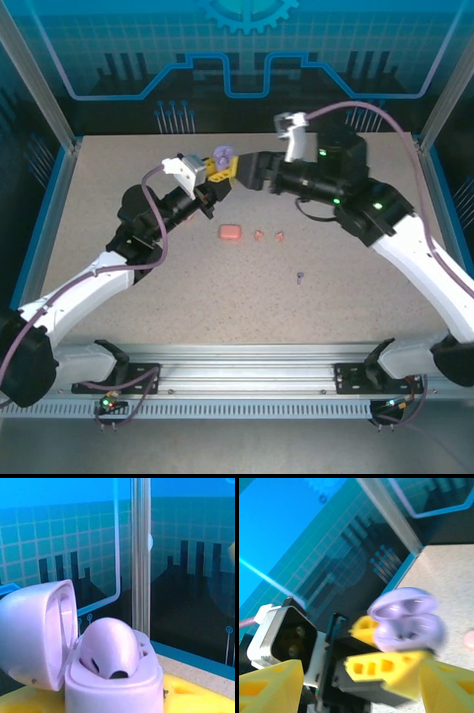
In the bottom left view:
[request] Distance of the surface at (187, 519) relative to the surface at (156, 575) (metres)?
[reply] Close to 0.182 m.
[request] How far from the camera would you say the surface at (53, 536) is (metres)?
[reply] Roughly 0.646 m from the viewpoint.
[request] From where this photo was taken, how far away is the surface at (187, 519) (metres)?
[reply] The camera is 0.762 m from the surface at (187, 519).
